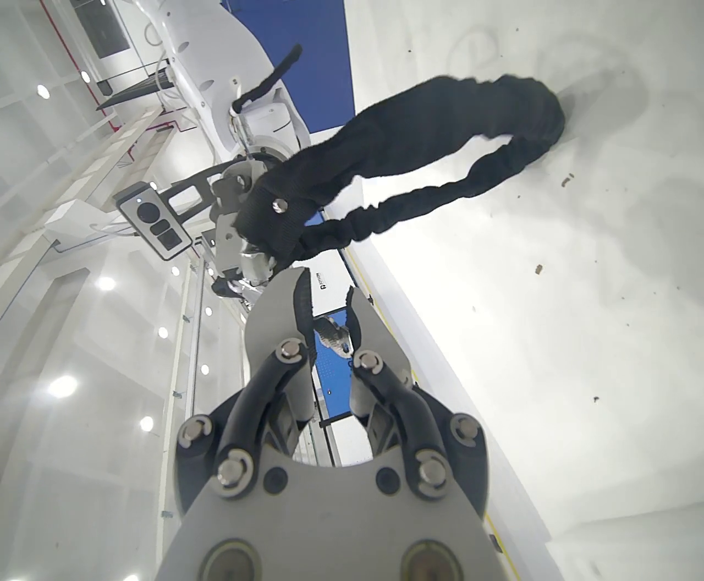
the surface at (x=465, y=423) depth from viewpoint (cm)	7.5
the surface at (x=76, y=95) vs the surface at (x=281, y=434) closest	surface at (x=281, y=434)
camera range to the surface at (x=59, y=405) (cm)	341.7
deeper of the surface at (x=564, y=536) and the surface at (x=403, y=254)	surface at (x=403, y=254)
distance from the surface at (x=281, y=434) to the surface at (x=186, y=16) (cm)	41.9
